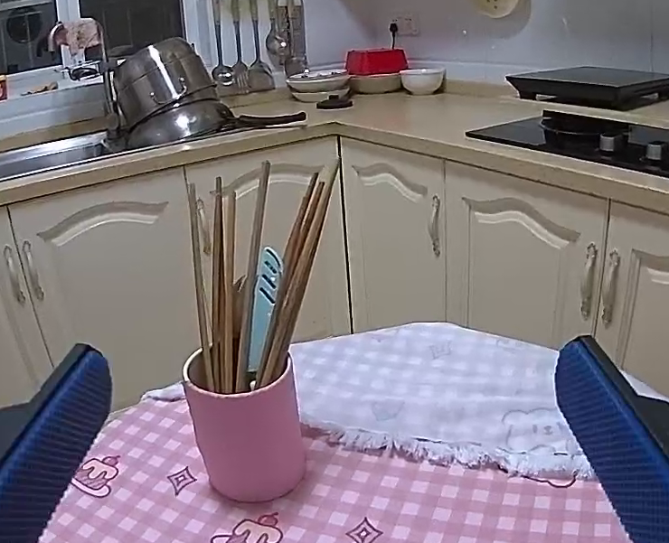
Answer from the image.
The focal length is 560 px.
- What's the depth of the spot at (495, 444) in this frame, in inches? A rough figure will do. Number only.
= 17
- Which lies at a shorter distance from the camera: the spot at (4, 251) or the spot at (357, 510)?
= spot at (357, 510)
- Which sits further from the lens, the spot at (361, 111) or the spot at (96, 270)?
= spot at (361, 111)
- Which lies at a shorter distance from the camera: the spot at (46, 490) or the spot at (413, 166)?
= spot at (46, 490)
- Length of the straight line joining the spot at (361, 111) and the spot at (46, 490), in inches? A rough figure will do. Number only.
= 61
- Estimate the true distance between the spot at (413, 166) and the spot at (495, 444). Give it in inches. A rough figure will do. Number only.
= 35
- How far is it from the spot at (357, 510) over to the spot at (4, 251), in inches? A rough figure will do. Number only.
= 41
